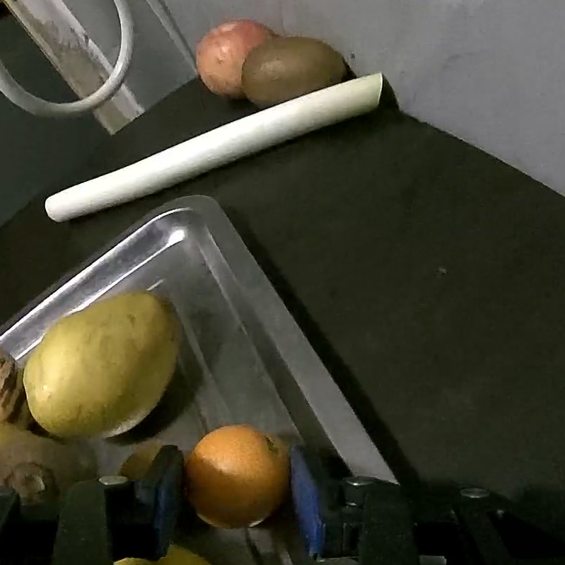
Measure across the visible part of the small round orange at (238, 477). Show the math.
Actual size ≈ 2.9 cm
Opposite edges: (235, 425), (242, 528)
Apparent size = √((242 - 235)² + (528 - 425)²) = 103 px
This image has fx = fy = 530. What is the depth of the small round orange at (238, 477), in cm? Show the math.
Depth = focal length · actual size / apparent size = 530 · 2.9 / 103 = 14.9 cm
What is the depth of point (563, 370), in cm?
15.1
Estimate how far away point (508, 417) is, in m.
0.153
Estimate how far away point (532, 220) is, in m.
0.190
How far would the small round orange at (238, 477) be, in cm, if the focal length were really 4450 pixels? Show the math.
Depth = focal length · actual size / apparent size = 4450 · 2.9 / 103 = 125.3 cm
